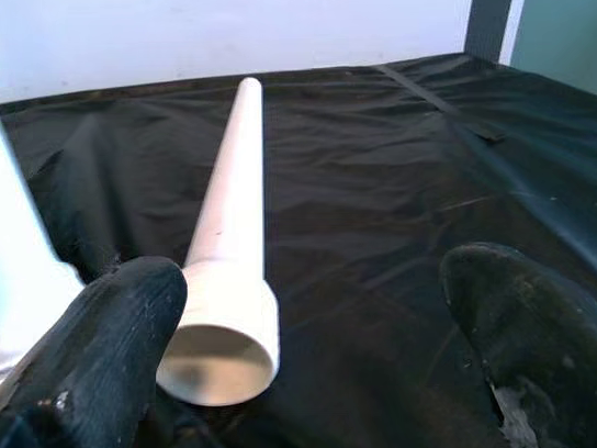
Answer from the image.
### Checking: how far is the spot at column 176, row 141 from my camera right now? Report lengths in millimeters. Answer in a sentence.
The depth of the spot at column 176, row 141 is 342 millimeters.

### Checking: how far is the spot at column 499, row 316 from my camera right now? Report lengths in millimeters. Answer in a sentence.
The z-distance from the camera to the spot at column 499, row 316 is 81 millimeters.

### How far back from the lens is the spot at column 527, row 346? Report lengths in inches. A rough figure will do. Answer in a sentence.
The spot at column 527, row 346 sits 3 inches from the camera.

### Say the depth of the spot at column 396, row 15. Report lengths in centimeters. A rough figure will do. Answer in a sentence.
The z-distance from the camera to the spot at column 396, row 15 is 56 centimeters.

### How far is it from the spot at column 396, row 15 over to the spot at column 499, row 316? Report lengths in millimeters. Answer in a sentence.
The real-world distance between the spot at column 396, row 15 and the spot at column 499, row 316 is approximately 556 millimeters.

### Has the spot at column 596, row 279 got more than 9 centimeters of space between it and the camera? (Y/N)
Y

